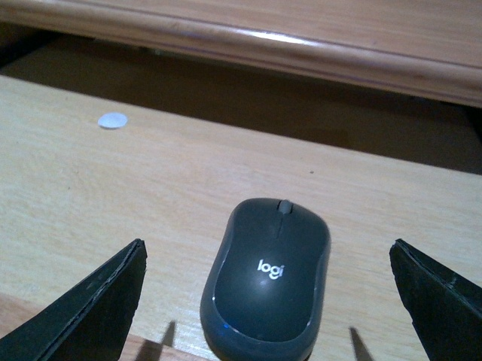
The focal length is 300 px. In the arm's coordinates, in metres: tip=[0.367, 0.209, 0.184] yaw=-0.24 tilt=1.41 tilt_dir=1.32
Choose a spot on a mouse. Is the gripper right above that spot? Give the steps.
Mouse: at (267, 279)
Going straight down, the gripper lands at: (253, 309)
Error right in the picture ≈ 0.006 m
Error up in the picture ≈ 0.013 m
Picture right, in the arm's axes = (cos(yaw), sin(yaw)) = (cos(-0.24), sin(-0.24)) = (0.971, -0.238)
Picture up, in the arm's axes = (-sin(yaw), cos(yaw)) = (0.238, 0.971)
Move = error right · picture right + error up · picture up = 0.006 · (0.971, -0.238) + 0.013 · (0.238, 0.971) = (0.009, 0.011) m
New position = tip + move = (0.367, 0.209) + (0.009, 0.011) = (0.376, 0.220) m
Length of the move = √(0.009² + 0.011²) = 0.014 m
Lined up (within 0.02 m)? 0.014 < 0.02, so yes
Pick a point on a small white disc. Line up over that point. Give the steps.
Small white disc: at (114, 121)
Going straight down, the gripper lands at: (253, 309)
Error right in the picture ≈ -0.118 m
Error up in the picture ≈ 0.175 m
Picture right, in the arm's axes = (cos(yaw), sin(yaw)) = (cos(-0.24), sin(-0.24)) = (0.971, -0.238)
Picture up, in the arm's axes = (-sin(yaw), cos(yaw)) = (0.238, 0.971)
Move = error right · picture right + error up · picture up = -0.118 · (0.971, -0.238) + 0.175 · (0.238, 0.971) = (-0.073, 0.198) m
New position = tip + move = (0.367, 0.209) + (-0.073, 0.198) = (0.294, 0.407) m
Length of the move = √((-0.073)² + 0.198²) = 0.211 m
Lined up before moving (within 0.02 m)? 0.211 ≥ 0.02, so no
